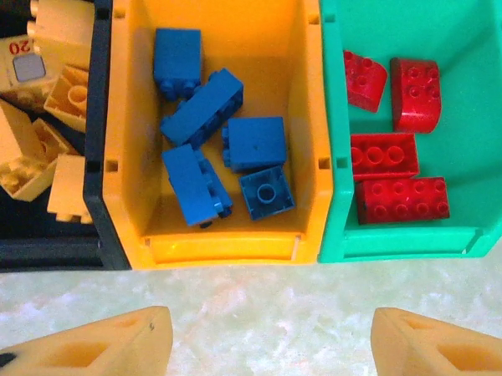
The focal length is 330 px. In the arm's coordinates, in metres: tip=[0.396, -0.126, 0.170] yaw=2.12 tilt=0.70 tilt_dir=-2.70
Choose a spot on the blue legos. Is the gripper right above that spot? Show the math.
Blue legos: pixel (192, 182)
Spot straight below the gripper: (253, 278)
Gap right in the picture ≈ -0.040 m
Gap up in the picture ≈ 0.060 m
Picture right, in the arm's axes = (cos(yaw), sin(yaw)) = (cos(2.12), sin(2.12)) = (-0.522, 0.853)
Picture up, in the arm's axes = (-sin(yaw), cos(yaw)) = (-0.853, -0.522)
Move = gap right × picture right + gap up × picture up = -0.040 × (-0.522, 0.853) + 0.060 × (-0.853, -0.522) = (-0.030, -0.065) m
Target = tip + move = (0.396, -0.126) + (-0.030, -0.065) = (0.366, -0.191) m
Length of the move = √((-0.030)² + (-0.065)²) = 0.072 m
Lined up (within 0.02 m)? 0.072 ≥ 0.02, so no
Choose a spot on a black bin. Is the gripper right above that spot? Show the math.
Black bin: pixel (101, 209)
Spot straight below the gripper: (253, 278)
Gap right in the picture ≈ -0.083 m
Gap up in the picture ≈ 0.038 m
Picture right, in the arm's axes = (cos(yaw), sin(yaw)) = (cos(2.12), sin(2.12)) = (-0.522, 0.853)
Picture up, in the arm's axes = (-sin(yaw), cos(yaw)) = (-0.853, -0.522)
Move = gap right × picture right + gap up × picture up = -0.083 × (-0.522, 0.853) + 0.038 × (-0.853, -0.522) = (0.011, -0.091) m
Target = tip + move = (0.396, -0.126) + (0.011, -0.091) = (0.407, -0.217) m
Length of the move = √(0.011² + (-0.091)²) = 0.092 m
Lined up (within 0.02 m)? 0.092 ≥ 0.02, so no
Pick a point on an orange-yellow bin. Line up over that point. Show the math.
Orange-yellow bin: pixel (311, 125)
Spot straight below the gripper: (253, 278)
Gap right in the picture ≈ 0.029 m
Gap up in the picture ≈ 0.088 m
Picture right, in the arm's axes = (cos(yaw), sin(yaw)) = (cos(2.12), sin(2.12)) = (-0.522, 0.853)
Picture up, in the arm's axes = (-sin(yaw), cos(yaw)) = (-0.853, -0.522)
Move = gap right × picture right + gap up × picture up = 0.029 × (-0.522, 0.853) + 0.088 × (-0.853, -0.522) = (-0.090, -0.021) m
Target = tip + move = (0.396, -0.126) + (-0.090, -0.021) = (0.306, -0.147) m
Length of the move = √((-0.090)² + (-0.021)²) = 0.092 m
Already lined up (within 0.02 m)? 0.092 ≥ 0.02, so no
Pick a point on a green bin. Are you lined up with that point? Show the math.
Green bin: pixel (493, 125)
Spot straight below the gripper: (253, 278)
Gap right in the picture ≈ 0.150 m
Gap up in the picture ≈ 0.099 m
Picture right, in the arm's axes = (cos(yaw), sin(yaw)) = (cos(2.12), sin(2.12)) = (-0.522, 0.853)
Picture up, in the arm's axes = (-sin(yaw), cos(yaw)) = (-0.853, -0.522)
Move = gap right × picture right + gap up × picture up = 0.150 × (-0.522, 0.853) + 0.099 × (-0.853, -0.522) = (-0.163, 0.076) m
Target = tip + move = (0.396, -0.126) + (-0.163, 0.076) = (0.233, -0.050) m
Length of the move = √((-0.163)² + 0.076²) = 0.180 m
Lined up (within 0.02 m)? 0.180 ≥ 0.02, so no
